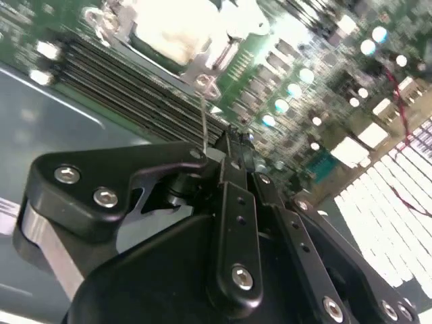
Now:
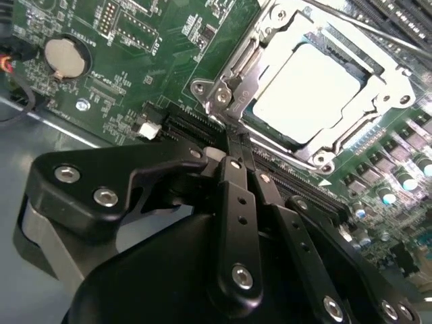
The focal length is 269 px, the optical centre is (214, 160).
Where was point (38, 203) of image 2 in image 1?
on the gripper
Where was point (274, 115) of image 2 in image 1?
[154, 38]
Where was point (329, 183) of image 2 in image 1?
[220, 110]
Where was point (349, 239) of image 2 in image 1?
hidden
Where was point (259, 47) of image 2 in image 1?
out of view
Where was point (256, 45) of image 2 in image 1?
out of view
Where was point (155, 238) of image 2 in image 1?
on the gripper
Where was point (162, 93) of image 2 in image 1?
[62, 22]
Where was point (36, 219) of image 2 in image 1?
on the gripper
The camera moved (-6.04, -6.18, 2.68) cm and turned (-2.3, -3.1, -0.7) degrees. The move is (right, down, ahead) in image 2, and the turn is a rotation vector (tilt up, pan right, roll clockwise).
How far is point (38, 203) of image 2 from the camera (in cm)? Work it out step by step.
In image 1: it moves with the camera, so can't triangulate
Depth by eye ~ 6.7 cm
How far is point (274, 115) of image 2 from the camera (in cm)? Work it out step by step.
In image 1: (154, 38)
Lens distortion: small
Corrected for the turn = (154, 38) rotated by (2.3, 3.1, 0.7) degrees = (170, 25)
Shift in x = 170 - 274 = -104 px
Pixels from centre = 170 - 214 = -44 px
Depth = (focal length * move right - pixels from centre * move ahead) / shift = (269 * (-6.04) - (-44) * 2.68) / (-104) = (-1624.76 - (-117.92)) / (-104) = -1506.84 / (-104) = 14.5 cm
